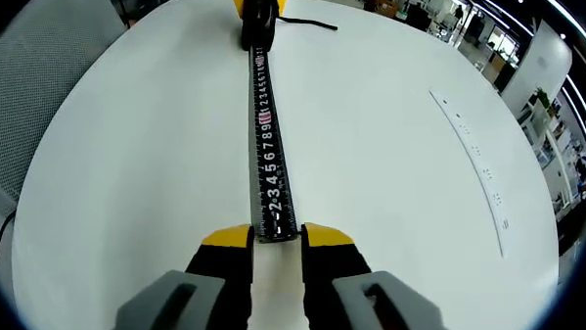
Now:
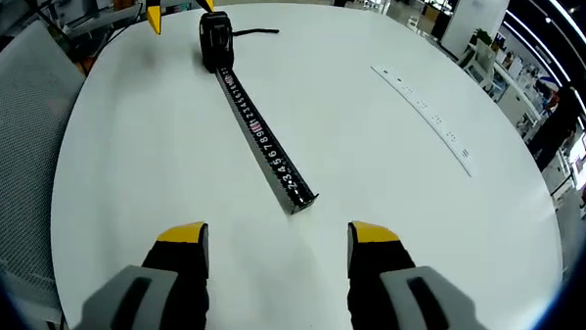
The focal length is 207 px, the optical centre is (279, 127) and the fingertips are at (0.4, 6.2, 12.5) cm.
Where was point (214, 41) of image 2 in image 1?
[254, 15]
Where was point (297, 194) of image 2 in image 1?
[277, 220]
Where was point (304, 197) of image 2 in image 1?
[284, 227]
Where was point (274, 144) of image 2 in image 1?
[276, 144]
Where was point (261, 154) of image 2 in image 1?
[256, 153]
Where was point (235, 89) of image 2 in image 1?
[261, 71]
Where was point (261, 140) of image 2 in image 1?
[264, 135]
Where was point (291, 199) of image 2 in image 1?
[264, 224]
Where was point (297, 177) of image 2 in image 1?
[286, 197]
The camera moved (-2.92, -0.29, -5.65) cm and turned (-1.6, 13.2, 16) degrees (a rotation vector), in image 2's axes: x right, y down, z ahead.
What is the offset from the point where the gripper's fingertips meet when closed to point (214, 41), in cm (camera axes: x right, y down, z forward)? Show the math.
Same point in image 1: (254, 15)
Lens distortion: noticeable, but triangulation still works here
With the camera's turn undone = (254, 15) rotated by (1.6, -13.2, -16) degrees = (169, 18)
Shift in x = 169 - 214 = -45 px
Pixels from centre = 169 - 279 = -110 px
Depth = (focal length * move right - pixels from centre * move ahead) / shift = (207 * (-2.92) - (-110) * (-5.65)) / (-45) = (-604.44 - 621.5) / (-45) = -1225.94 / (-45) = 27.2 cm
Right of the camera ≈ -9.5 cm
Down from the camera ≈ -12.5 cm
Offset = (right, down, depth) - fingertips = (-9.5, -12.5, 27.2) - (0.4, 6.2, 12.5) = (-9.9, -18.7, 14.7) cm
Would the fingertips close on that exact spot? no
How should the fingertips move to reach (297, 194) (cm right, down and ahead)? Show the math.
Same point in image 1: (277, 220)
Lens distortion: small
With the camera's turn undone = (277, 220) rotated by (1.6, -13.2, -16) degrees = (255, 218)
Shift in x = 255 - 297 = -42 px
Pixels from centre = 255 - 279 = -24 px
Depth = (focal length * move right - pixels from centre * move ahead) / shift = (207 * (-2.92) - (-24) * (-5.65)) / (-42) = (-604.44 - 135.6) / (-42) = -740.04 / (-42) = 17.6 cm
Right of the camera ≈ 1.6 cm
Down from the camera ≈ 5.9 cm
Offset = (right, down, depth) - fingertips = (1.6, 5.9, 17.6) - (0.4, 6.2, 12.5) = (1.2, -0.3, 5.1) cm
Would the fingertips close on that exact spot? no
